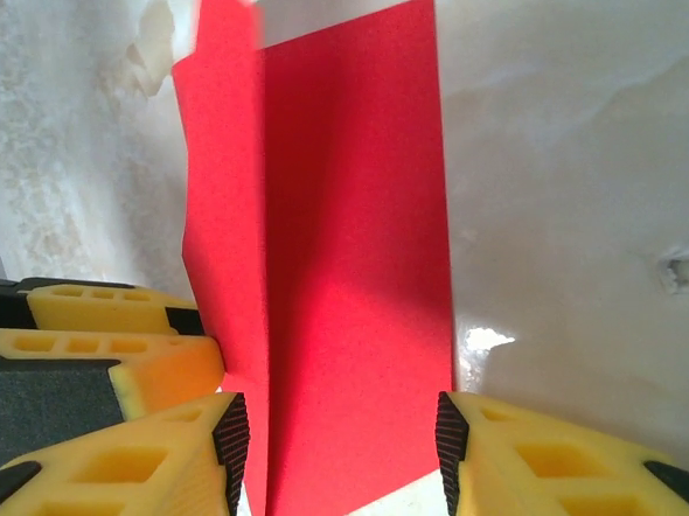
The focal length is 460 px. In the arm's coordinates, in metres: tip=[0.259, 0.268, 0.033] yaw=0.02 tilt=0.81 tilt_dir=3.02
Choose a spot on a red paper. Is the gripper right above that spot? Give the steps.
Red paper: at (359, 288)
Spot straight below the gripper: (410, 368)
Gap right in the picture ≈ -0.017 m
Gap up in the picture ≈ 0.016 m
Picture right, in the arm's axes = (cos(yaw), sin(yaw)) = (cos(0.02), sin(0.02)) = (1.000, 0.020)
Picture up, in the arm's axes = (-sin(yaw), cos(yaw)) = (-0.020, 1.000)
Move = gap right × picture right + gap up × picture up = -0.017 × (1.000, 0.020) + 0.016 × (-0.020, 1.000) = (-0.017, 0.016) m
Target = tip + move = (0.259, 0.268) + (-0.017, 0.016) = (0.242, 0.284) m
Length of the move = √((-0.017)² + 0.016²) = 0.023 m
Lined up (within 0.02 m)? 0.023 ≥ 0.02, so no
